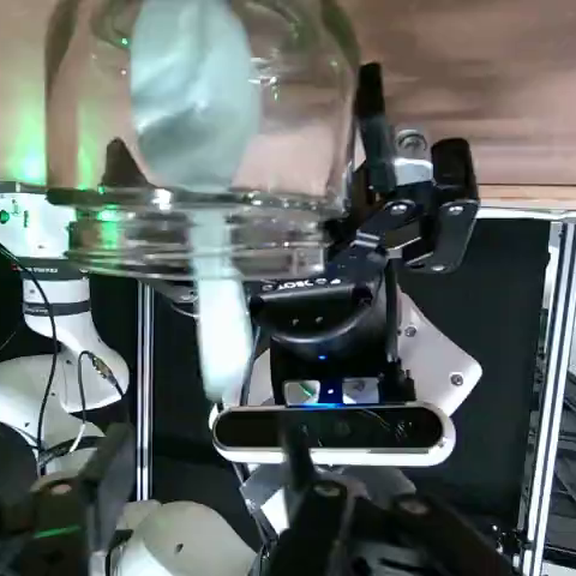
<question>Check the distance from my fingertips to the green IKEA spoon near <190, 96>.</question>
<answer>~109 millimetres.</answer>
